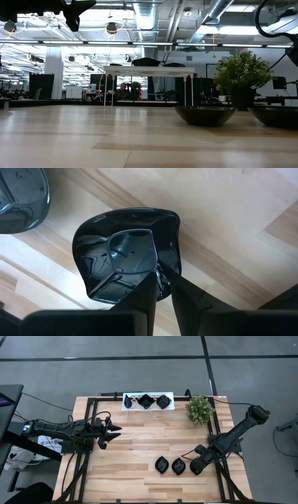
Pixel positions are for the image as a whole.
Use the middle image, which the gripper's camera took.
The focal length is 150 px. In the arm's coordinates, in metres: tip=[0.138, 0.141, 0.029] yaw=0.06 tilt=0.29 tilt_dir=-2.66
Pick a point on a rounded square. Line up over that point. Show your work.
Rounded square: at (128, 252)
Where the gripper would land: (165, 273)
Error right in the picture: about -0.029 m
Error up in the picture: about 0.015 m
Picture right, in the arm's axes = (cos(yaw), sin(yaw)) = (cos(0.06), sin(0.06)) = (0.998, 0.060)
Picture up, in the arm's axes = (-sin(yaw), cos(yaw)) = (-0.060, 0.998)
Move = error right * picture right + error up * picture up = -0.029 * (0.998, 0.060) + 0.015 * (-0.060, 0.998) = (-0.030, 0.013) m
Target = tip + move = (0.138, 0.141) + (-0.030, 0.013) = (0.108, 0.154) m
Distance to move = sqrt((-0.030)^2 + 0.013^2) = 0.033 m
Lined up already (within 0.02 m)? 0.033 >= 0.02, so no
